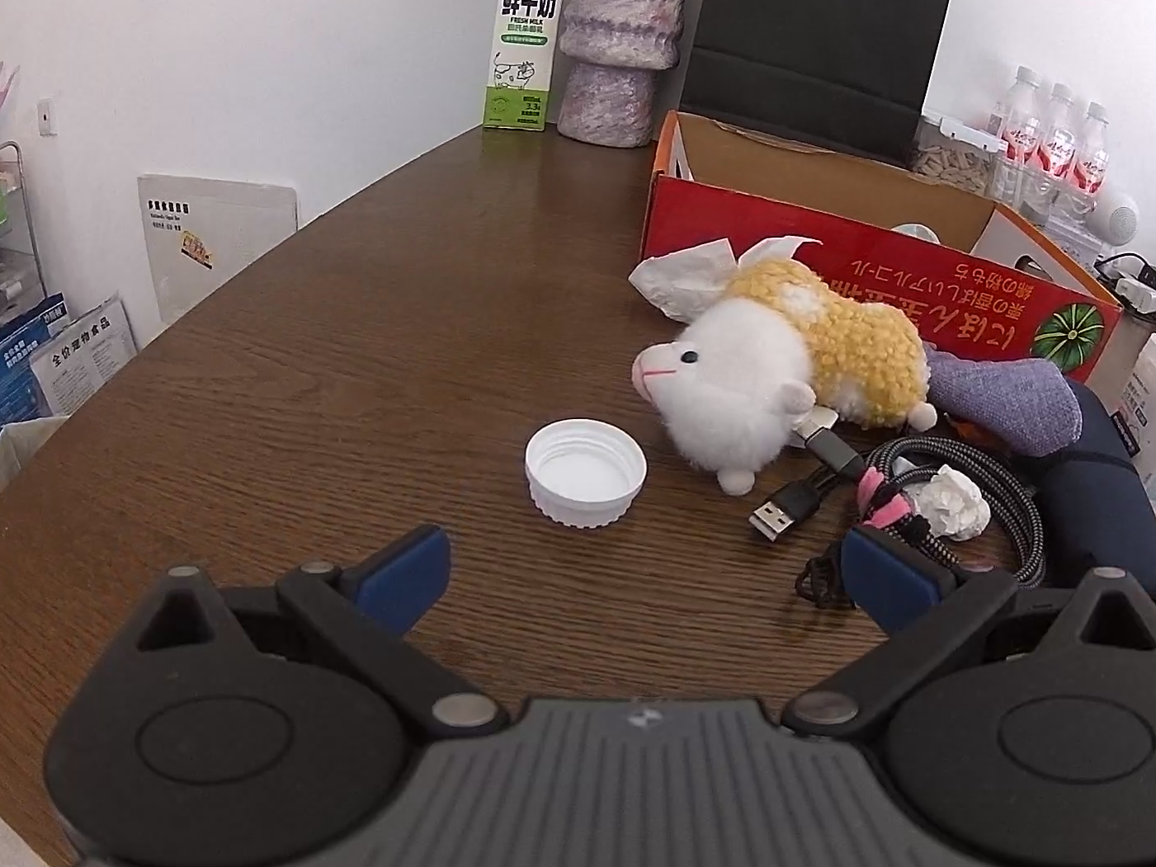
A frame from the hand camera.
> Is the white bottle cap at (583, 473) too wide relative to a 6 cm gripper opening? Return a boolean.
false
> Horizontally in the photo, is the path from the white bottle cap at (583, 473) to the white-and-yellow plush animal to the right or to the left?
right
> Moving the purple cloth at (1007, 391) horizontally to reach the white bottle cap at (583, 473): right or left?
left
